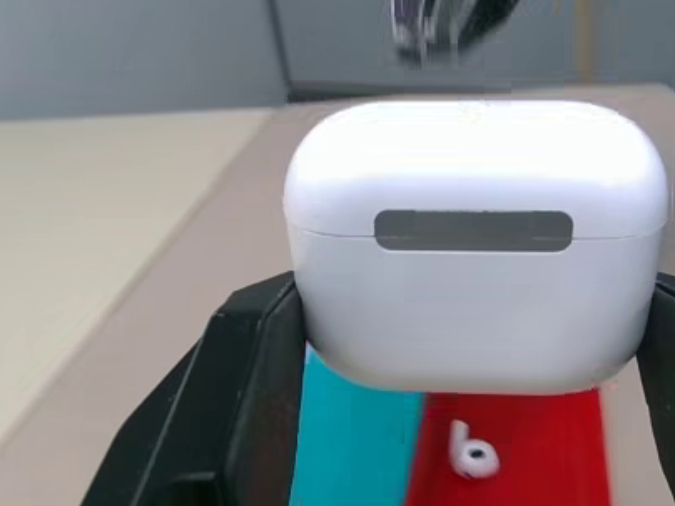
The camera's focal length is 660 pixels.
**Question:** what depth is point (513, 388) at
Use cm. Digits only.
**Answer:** 9.2

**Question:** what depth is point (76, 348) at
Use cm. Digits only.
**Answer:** 39.8

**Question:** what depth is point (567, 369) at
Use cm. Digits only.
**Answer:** 8.8

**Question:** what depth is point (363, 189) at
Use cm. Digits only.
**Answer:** 8.0

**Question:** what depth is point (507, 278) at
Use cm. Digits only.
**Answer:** 8.2

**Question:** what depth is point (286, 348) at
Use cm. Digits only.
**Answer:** 9.0

